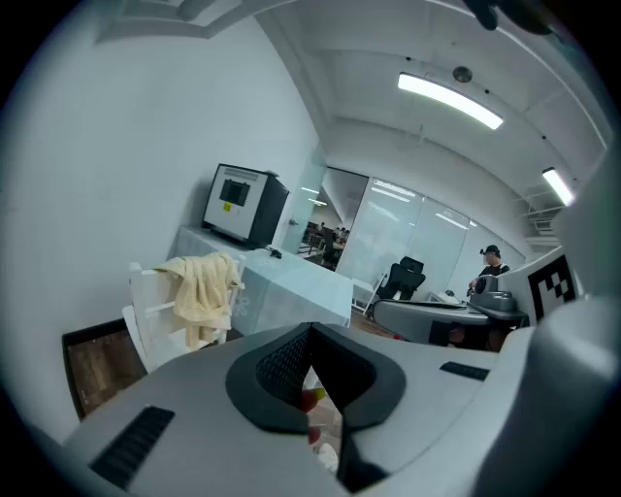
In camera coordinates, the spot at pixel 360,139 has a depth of two hundred thirty-seven centimetres.
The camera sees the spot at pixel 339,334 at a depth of nine centimetres.
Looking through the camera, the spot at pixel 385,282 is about two hundred sixty-two centimetres away.
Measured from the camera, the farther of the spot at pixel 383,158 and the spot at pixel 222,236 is the spot at pixel 383,158.
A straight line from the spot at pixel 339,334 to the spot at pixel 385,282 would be two hundred ninety-eight centimetres long.
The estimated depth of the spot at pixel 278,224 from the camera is one hundred ninety-seven centimetres.
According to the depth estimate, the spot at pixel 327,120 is two hundred twenty-eight centimetres from the camera.
